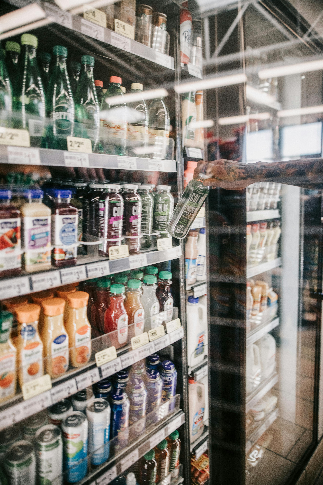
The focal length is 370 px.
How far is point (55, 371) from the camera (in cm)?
85.9
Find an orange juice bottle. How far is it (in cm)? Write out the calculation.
Pixel: (29, 344)
Endpoints: (28, 304), (29, 381)
Span in pixels = sqrt((29 - 28)^2 + (381 - 304)^2) = 77 px
Actual span: about 17.2 cm
Depth = focal length * actual span / span in pixels = 370 * 17.2 / 77 = 82.6 cm
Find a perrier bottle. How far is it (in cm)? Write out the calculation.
Pixel: (60, 103)
Endpoints: (60, 45), (60, 149)
Span in pixels = 149 - 45 = 104 px
Actual span: about 24.9 cm
Depth = focal length * actual span / span in pixels = 370 * 24.9 / 104 = 88.6 cm
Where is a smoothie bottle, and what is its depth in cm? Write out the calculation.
Pixel: (36, 231)
Endpoints: (34, 189), (37, 270)
Span in pixels = sqrt((37 - 34)^2 + (270 - 189)^2) = 81 px
Actual span: about 17.9 cm
Depth = focal length * actual span / span in pixels = 370 * 17.9 / 81 = 81.8 cm
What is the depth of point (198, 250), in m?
1.296
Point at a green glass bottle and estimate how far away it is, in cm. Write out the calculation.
Pixel: (29, 92)
Endpoints: (27, 33), (32, 146)
Span in pixels = sqrt((32 - 27)^2 + (146 - 33)^2) = 113 px
Actual span: about 25.6 cm
Depth = focal length * actual span / span in pixels = 370 * 25.6 / 113 = 83.8 cm
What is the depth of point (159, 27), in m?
1.071
